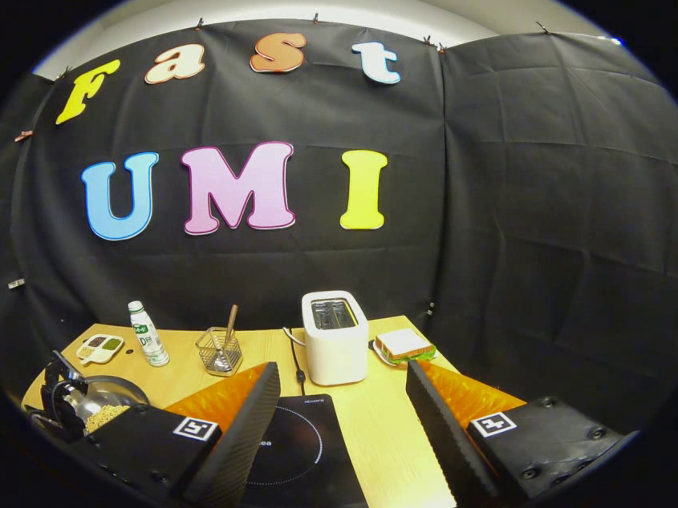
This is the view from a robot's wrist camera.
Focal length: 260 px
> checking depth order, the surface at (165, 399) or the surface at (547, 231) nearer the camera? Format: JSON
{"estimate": "surface at (165, 399)"}
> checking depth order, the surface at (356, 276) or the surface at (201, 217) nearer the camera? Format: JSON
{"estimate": "surface at (201, 217)"}
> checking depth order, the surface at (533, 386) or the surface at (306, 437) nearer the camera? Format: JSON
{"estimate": "surface at (306, 437)"}
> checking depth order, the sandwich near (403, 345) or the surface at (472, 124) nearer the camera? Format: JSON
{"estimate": "sandwich near (403, 345)"}
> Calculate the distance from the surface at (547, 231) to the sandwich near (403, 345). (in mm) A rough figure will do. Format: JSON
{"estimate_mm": 598}
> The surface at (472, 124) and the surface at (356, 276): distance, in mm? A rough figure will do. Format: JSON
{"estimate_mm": 809}
